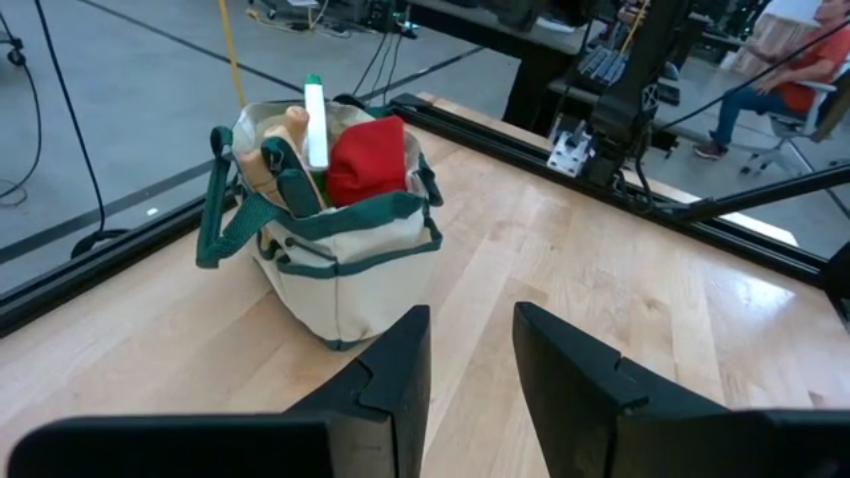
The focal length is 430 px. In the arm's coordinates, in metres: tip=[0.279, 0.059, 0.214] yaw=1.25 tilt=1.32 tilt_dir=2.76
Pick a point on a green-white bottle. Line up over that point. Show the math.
Green-white bottle: at (315, 122)
Spot straight below the gripper: below the picture
Gap right in the picture ≈ -0.086 m
Gap up in the picture ≈ 0.238 m
Picture right, in the arm's axes = (cos(yaw), sin(yaw)) = (cos(1.25), sin(1.25)) = (0.315, 0.949)
Picture up, in the arm's axes = (-sin(yaw), cos(yaw)) = (-0.949, 0.315)
Move = gap right × picture right + gap up × picture up = -0.086 × (0.315, 0.949) + 0.238 × (-0.949, 0.315) = (-0.253, -0.007) m
New position = tip + move = (0.279, 0.059) + (-0.253, -0.007) = (0.026, 0.052) m
Distance to move = √((-0.253)² + (-0.007)²) = 0.253 m
Lined up before moving (within 0.02 m)? 0.253 ≥ 0.02, so no
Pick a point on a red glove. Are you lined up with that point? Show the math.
Red glove: at (365, 158)
Spot straight below the gripper: below the picture
Gap right in the picture ≈ -0.044 m
Gap up in the picture ≈ 0.224 m
Picture right, in the arm's axes = (cos(yaw), sin(yaw)) = (cos(1.25), sin(1.25)) = (0.315, 0.949)
Picture up, in the arm's axes = (-sin(yaw), cos(yaw)) = (-0.949, 0.315)
Move = gap right × picture right + gap up × picture up = -0.044 × (0.315, 0.949) + 0.224 × (-0.949, 0.315) = (-0.226, 0.029) m
New position = tip + move = (0.279, 0.059) + (-0.226, 0.029) = (0.053, 0.088) m
Distance to move = √((-0.226)² + 0.029²) = 0.228 m
Lined up (within 0.02 m)? 0.228 ≥ 0.02, so no
